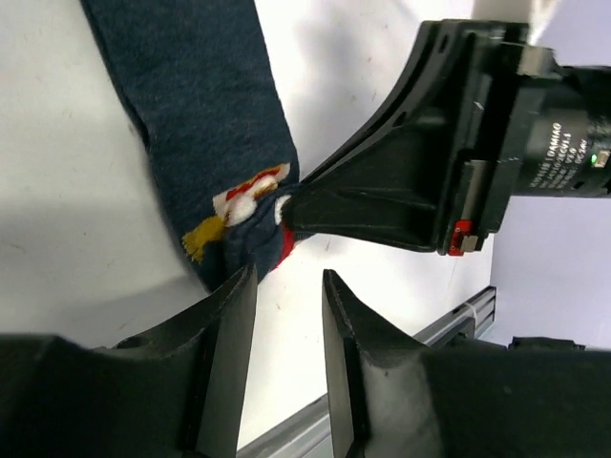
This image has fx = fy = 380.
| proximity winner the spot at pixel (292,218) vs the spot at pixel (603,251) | spot at pixel (292,218) |
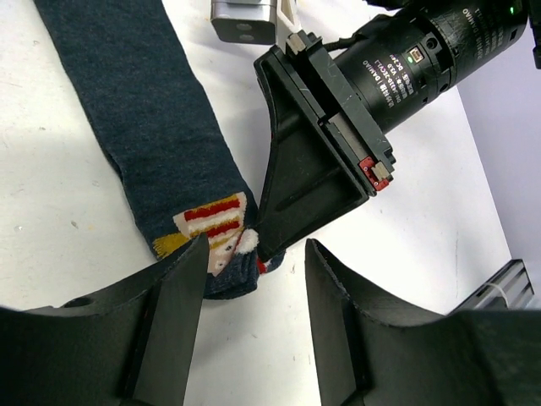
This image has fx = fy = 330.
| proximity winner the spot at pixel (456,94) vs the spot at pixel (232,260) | spot at pixel (232,260) |
